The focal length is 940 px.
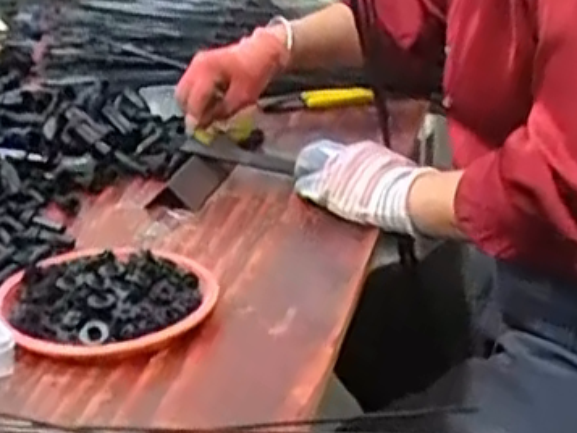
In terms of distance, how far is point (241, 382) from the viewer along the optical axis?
0.62 metres

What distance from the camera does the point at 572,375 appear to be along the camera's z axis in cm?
82.4

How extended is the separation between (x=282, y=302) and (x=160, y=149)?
1.181ft

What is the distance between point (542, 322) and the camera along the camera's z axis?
86.5 centimetres

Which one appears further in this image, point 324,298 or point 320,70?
point 320,70

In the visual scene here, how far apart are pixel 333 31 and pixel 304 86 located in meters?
0.15

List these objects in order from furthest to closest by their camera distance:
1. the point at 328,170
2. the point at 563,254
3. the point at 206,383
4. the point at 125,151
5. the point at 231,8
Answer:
1. the point at 231,8
2. the point at 125,151
3. the point at 328,170
4. the point at 563,254
5. the point at 206,383

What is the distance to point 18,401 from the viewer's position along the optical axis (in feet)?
1.99

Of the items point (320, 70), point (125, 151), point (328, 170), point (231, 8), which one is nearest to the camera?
point (328, 170)

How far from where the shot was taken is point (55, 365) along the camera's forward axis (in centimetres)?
61.9

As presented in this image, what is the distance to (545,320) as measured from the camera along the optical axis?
2.821ft

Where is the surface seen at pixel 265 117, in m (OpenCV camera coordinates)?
(-0.028, -0.124, 1.178)

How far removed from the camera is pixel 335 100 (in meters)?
1.16

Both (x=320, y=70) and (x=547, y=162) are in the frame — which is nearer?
(x=547, y=162)

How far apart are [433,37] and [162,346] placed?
0.54 metres

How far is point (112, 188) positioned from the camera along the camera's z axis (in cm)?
93.5

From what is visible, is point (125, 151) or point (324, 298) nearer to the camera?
point (324, 298)

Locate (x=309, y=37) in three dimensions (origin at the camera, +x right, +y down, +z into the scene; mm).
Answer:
(24, -201, 1069)

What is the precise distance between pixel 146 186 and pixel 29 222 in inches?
5.58

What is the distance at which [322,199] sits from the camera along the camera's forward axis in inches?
34.07

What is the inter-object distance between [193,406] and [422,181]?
0.31 meters

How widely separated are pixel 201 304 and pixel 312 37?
46.9cm

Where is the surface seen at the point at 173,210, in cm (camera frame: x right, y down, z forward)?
(-10.6, -0.5, 87.7)
